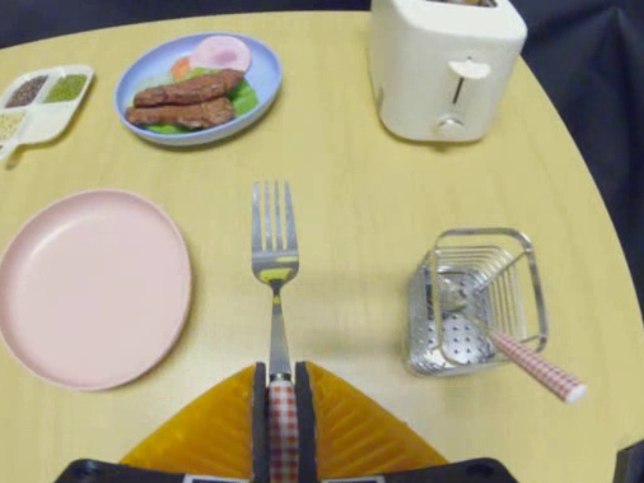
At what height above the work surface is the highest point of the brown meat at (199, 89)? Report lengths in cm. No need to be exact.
5
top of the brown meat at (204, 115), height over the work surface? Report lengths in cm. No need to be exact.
4
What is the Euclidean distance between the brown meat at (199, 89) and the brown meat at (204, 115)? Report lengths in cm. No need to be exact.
4
